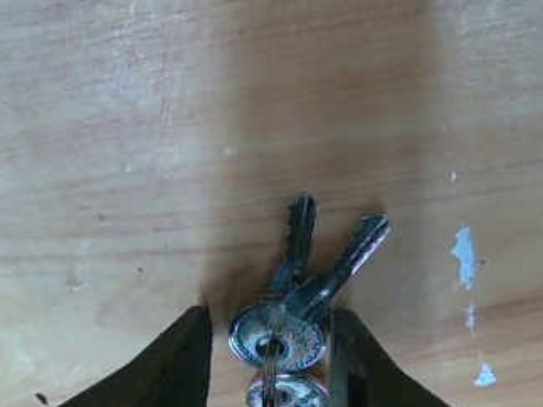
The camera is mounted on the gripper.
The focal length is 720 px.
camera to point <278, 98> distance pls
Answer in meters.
0.124 meters.
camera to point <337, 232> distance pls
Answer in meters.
0.137 meters.
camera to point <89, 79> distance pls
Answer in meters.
0.125 meters.
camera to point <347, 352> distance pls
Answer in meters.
0.117 meters.
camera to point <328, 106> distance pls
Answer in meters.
0.123 meters.
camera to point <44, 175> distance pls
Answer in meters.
0.137 meters.
